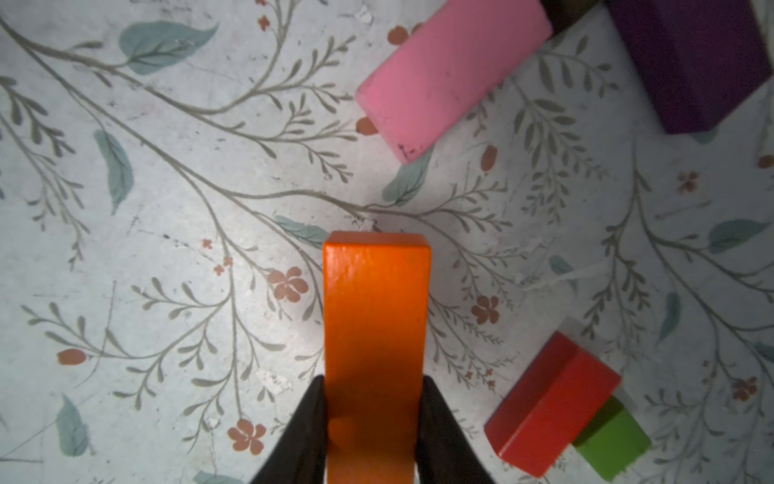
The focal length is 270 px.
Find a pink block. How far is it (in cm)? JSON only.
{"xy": [479, 37], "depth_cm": 8.6}
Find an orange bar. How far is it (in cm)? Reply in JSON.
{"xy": [377, 266], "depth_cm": 7.4}
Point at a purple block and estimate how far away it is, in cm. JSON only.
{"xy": [694, 42], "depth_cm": 9.2}
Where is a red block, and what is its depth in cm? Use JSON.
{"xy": [568, 384], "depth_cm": 12.0}
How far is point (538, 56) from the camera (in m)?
0.102
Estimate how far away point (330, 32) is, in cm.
9.4
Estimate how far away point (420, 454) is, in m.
0.087
